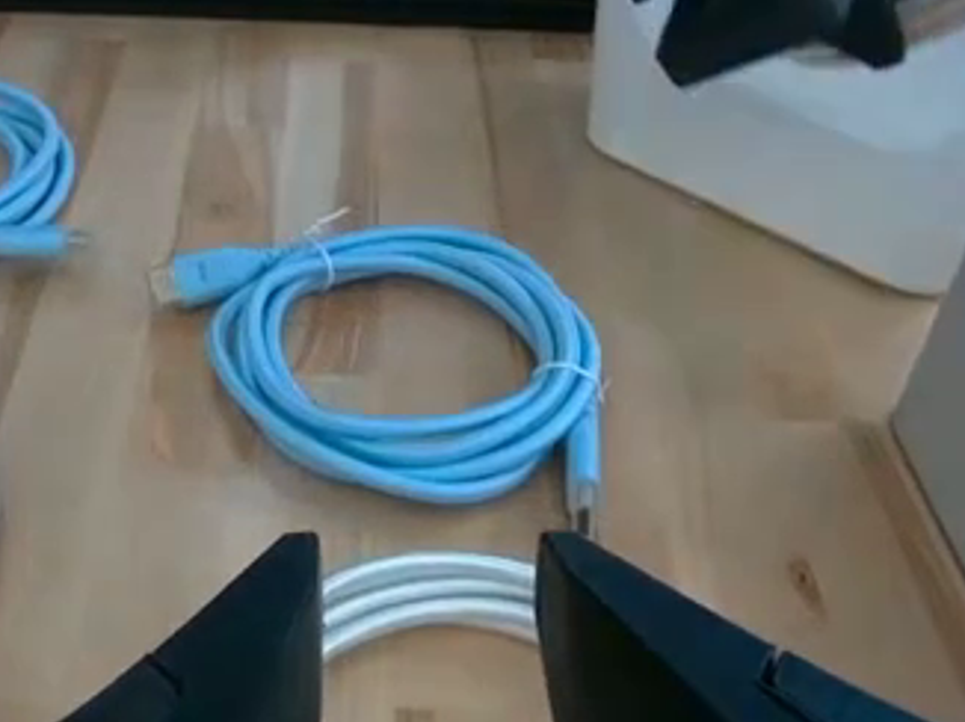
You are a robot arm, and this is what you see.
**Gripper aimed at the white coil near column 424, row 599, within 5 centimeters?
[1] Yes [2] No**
2

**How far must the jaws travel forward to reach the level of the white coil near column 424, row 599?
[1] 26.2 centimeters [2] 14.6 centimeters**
2

